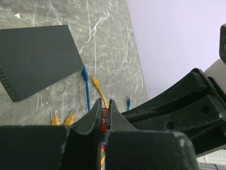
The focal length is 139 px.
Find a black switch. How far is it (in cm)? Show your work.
Pixel: (35, 56)
Edges: (23, 28), (47, 86)
Span in the image = √((47 − 23)² + (86 − 28)²) = 63 px
Actual span ≈ 9.8 cm
Distance = focal length × actual span / span in the image = 139 × 9.8 / 63 = 21.6 cm
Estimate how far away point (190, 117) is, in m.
0.118
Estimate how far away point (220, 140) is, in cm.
12.1
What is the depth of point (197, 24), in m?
0.622
